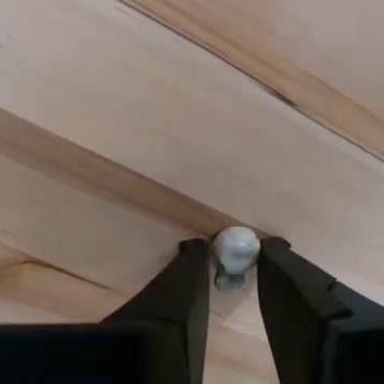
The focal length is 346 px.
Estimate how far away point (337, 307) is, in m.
0.06
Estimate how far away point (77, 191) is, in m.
0.08
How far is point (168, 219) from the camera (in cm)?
8.6
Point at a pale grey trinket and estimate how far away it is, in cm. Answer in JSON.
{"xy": [235, 246], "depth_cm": 8.5}
